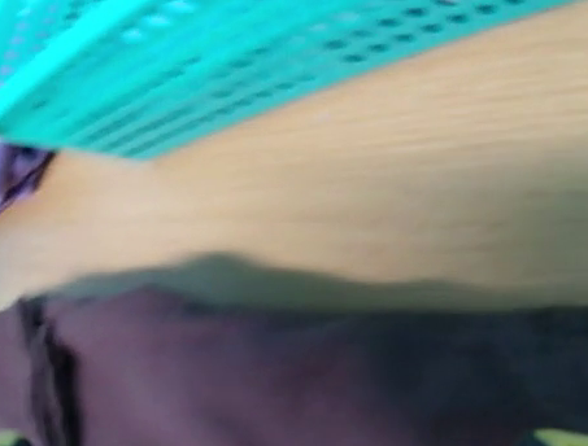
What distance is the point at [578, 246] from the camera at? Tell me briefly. About 144mm.
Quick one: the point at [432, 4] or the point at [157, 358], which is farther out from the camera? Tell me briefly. the point at [157, 358]
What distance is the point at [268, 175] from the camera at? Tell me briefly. Roughly 228mm from the viewpoint.
